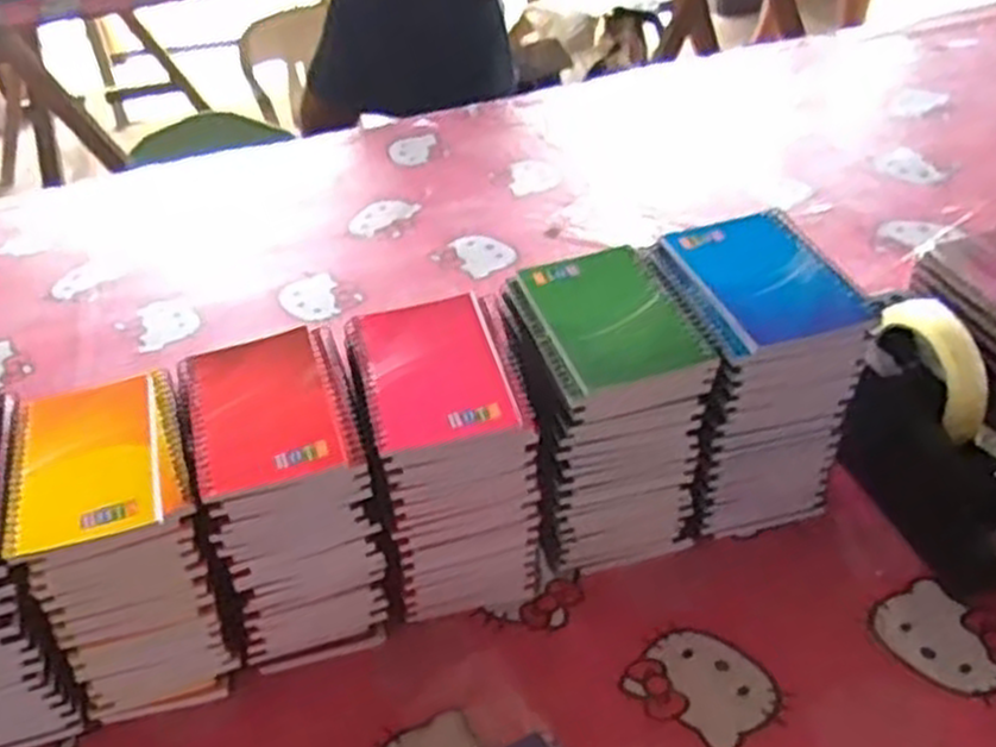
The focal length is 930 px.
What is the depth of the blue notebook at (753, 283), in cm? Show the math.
Edge pixels: (658, 244), (872, 322)
True span ≈ 14.4 cm
Span in pixels = sqrt((872 - 658)^2 + (322 - 244)^2) = 228 px
Depth = focal length * true span / span in pixels = 930 * 14.4 / 228 = 58.7 cm
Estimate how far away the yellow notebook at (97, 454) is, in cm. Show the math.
Edge pixels: (9, 487), (182, 446)
True span ≈ 10.3 cm
Span in pixels = sqrt((182 - 9)^2 + (487 - 446)^2) = 178 px
Depth = focal length * true span / span in pixels = 930 * 10.3 / 178 = 53.8 cm
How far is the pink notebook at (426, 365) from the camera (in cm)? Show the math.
Edge pixels: (403, 308), (439, 455)
True span ≈ 9.1 cm
Span in pixels = sqrt((439 - 403)^2 + (455 - 308)^2) = 151 px
Depth = focal length * true span / span in pixels = 930 * 9.1 / 151 = 56.0 cm
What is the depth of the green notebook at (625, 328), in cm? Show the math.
Edge pixels: (594, 252), (677, 398)
True span ≈ 10.4 cm
Span in pixels = sqrt((677 - 594)^2 + (398 - 252)^2) = 168 px
Depth = focal length * true span / span in pixels = 930 * 10.4 / 168 = 57.6 cm
